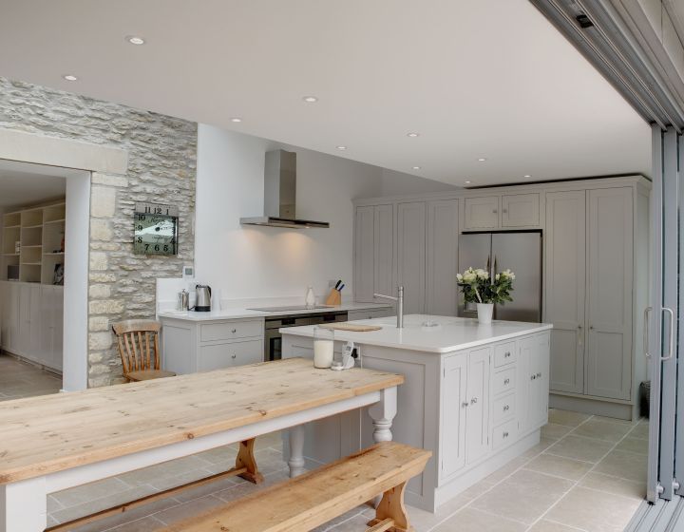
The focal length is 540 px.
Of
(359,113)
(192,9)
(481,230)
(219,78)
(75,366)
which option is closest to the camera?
(192,9)

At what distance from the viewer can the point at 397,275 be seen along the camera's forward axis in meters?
6.80

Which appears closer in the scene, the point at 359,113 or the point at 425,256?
the point at 359,113

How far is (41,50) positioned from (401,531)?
2.82 metres

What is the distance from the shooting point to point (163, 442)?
181cm

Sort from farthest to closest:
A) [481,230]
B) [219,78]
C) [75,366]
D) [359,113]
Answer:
[481,230]
[75,366]
[359,113]
[219,78]

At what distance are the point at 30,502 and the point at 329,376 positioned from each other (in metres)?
1.58

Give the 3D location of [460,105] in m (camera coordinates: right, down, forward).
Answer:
(0.69, -0.94, 3.14)

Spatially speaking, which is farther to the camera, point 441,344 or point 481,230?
point 481,230

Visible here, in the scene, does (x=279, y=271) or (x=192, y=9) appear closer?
(x=192, y=9)

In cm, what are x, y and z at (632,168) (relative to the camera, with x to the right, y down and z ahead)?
(264, -89, 488)

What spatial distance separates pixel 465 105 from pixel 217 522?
251 cm

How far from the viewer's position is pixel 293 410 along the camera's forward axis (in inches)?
89.5

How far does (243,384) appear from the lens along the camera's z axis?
8.58ft

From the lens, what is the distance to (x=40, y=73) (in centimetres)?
262

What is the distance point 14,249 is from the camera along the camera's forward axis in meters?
8.18

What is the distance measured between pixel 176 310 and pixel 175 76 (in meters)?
3.08

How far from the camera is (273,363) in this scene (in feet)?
10.6

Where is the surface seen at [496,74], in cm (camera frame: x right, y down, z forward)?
(76, -94, 262)

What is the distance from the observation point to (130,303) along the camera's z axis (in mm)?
5035

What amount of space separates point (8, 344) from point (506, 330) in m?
7.34

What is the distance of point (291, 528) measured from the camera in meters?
1.97

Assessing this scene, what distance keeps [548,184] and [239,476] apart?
13.6 ft
